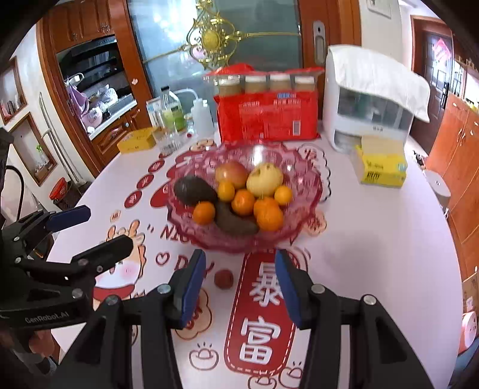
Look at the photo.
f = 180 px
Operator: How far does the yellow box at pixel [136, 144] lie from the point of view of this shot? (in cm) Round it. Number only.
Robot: 58
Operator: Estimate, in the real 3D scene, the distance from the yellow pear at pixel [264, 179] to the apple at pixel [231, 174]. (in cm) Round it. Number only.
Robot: 6
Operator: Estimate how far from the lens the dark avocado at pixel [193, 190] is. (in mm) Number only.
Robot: 299
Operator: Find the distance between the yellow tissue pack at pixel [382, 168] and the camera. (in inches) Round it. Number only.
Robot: 13
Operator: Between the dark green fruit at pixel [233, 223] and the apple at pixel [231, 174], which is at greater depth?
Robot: apple
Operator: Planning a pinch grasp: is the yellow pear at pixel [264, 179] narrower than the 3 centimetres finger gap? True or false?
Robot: False
